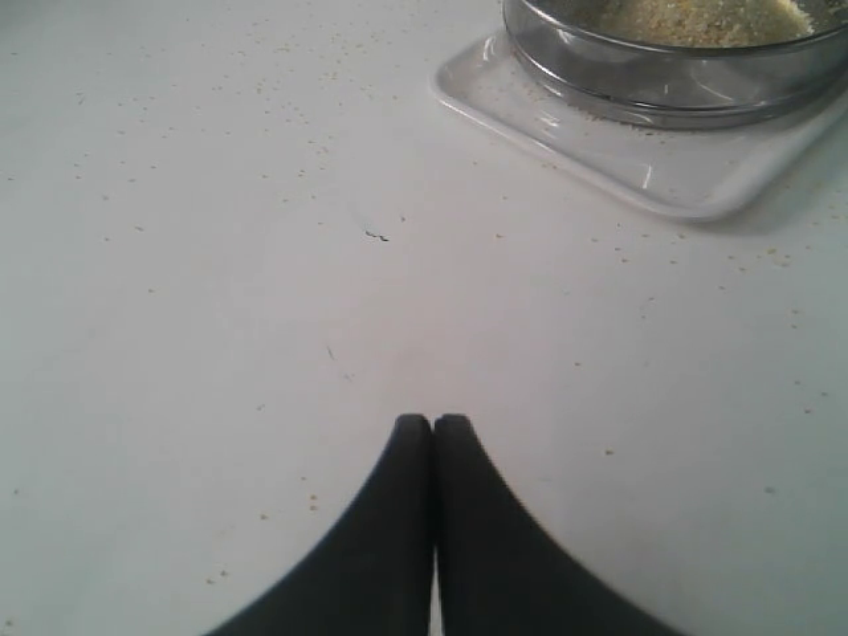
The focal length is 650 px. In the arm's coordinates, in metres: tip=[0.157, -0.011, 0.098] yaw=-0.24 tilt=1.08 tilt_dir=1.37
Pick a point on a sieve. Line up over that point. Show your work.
Sieve: pixel (661, 81)
Going straight down, the gripper lands at: (451, 614)
Offset right in the image ≈ 0.109 m
Offset up in the image ≈ 0.227 m
Image right, in the arm's axes = (cos(yaw), sin(yaw)) = (cos(-0.24), sin(-0.24)) = (0.971, -0.238)
Image up, in the arm's axes = (-sin(yaw), cos(yaw)) = (0.238, 0.971)
Move = offset right · image right + offset up · image up = 0.109 · (0.971, -0.238) + 0.227 · (0.238, 0.971) = (0.160, 0.194) m
Goal = tip + move = (0.157, -0.011) + (0.160, 0.194) = (0.317, 0.183) m
Distance to move = √(0.160² + 0.194²) = 0.251 m
Lined up before the move (within 0.02 m)? 0.251 ≥ 0.02, so no
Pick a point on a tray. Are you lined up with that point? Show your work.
Tray: pixel (637, 166)
Going straight down, the gripper lands at: (451, 614)
Offset right in the image ≈ 0.099 m
Offset up in the image ≈ 0.203 m
Image right, in the arm's axes = (cos(yaw), sin(yaw)) = (cos(-0.24), sin(-0.24)) = (0.971, -0.238)
Image up, in the arm's axes = (-sin(yaw), cos(yaw)) = (0.238, 0.971)
Move = offset right · image right + offset up · image up = 0.099 · (0.971, -0.238) + 0.203 · (0.238, 0.971) = (0.144, 0.174) m
Goal = tip + move = (0.157, -0.011) + (0.144, 0.174) = (0.301, 0.163) m
Distance to move = √(0.144² + 0.174²) = 0.226 m
Lined up (within 0.02 m)? 0.226 ≥ 0.02, so no
